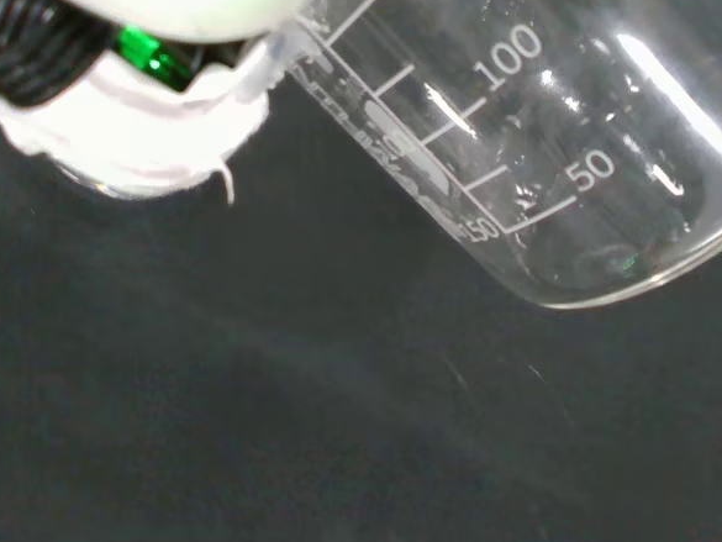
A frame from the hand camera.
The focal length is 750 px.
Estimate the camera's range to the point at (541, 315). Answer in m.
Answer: 0.304 metres
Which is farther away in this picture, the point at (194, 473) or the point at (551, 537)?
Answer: the point at (551, 537)
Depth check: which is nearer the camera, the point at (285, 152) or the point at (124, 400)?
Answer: the point at (124, 400)
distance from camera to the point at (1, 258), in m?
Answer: 0.237 metres
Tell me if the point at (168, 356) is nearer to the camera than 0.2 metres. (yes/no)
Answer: no
